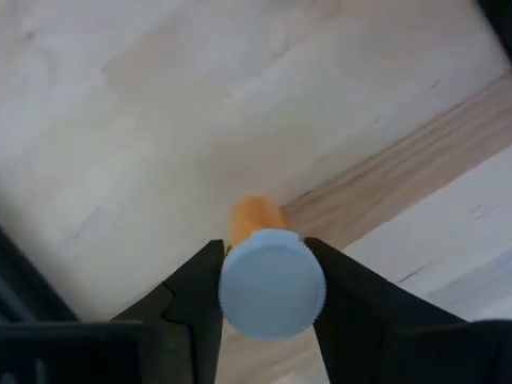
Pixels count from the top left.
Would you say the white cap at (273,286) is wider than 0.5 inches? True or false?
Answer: True.
